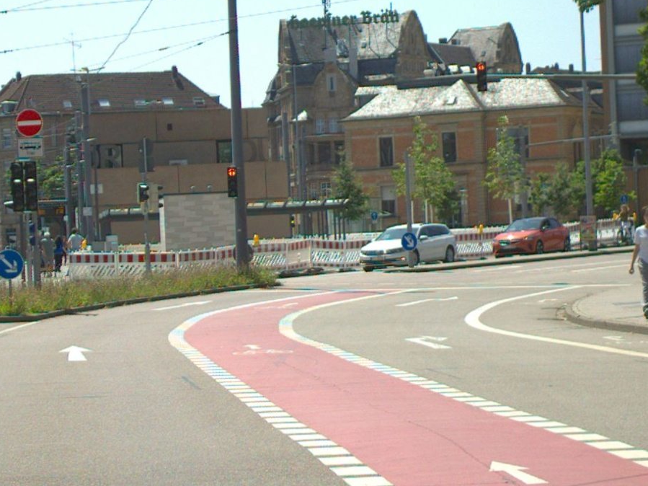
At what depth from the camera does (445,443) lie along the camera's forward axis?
1748cm

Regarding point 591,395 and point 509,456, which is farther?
point 591,395

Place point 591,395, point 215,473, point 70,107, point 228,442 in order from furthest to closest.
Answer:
1. point 70,107
2. point 591,395
3. point 228,442
4. point 215,473

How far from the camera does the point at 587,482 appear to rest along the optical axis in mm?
14303

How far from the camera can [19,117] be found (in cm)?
5310

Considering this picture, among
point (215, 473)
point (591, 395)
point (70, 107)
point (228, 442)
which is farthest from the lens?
point (70, 107)

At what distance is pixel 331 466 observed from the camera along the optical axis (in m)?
16.1

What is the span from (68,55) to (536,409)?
34.0m

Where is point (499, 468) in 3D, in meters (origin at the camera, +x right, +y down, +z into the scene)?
(1.11, 1.41, 15.63)

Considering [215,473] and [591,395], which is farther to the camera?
[591,395]

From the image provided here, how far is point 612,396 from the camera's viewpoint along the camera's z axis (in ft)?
72.8

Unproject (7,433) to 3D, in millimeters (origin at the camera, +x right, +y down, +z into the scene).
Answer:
(-2521, 1507, 19602)

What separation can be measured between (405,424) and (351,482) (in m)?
4.30

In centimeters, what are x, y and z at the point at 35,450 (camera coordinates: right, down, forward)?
(-213, 152, 1820)

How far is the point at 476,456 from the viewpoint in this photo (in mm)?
16414

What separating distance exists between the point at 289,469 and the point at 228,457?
0.93 m

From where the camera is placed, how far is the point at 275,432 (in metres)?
18.9

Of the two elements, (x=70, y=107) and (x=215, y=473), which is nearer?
(x=215, y=473)

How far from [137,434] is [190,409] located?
283cm

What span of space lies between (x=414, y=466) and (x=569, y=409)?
15.8ft

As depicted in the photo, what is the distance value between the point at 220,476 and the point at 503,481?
75.0 inches

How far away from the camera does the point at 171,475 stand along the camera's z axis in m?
15.7

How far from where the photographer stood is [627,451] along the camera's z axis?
1642cm
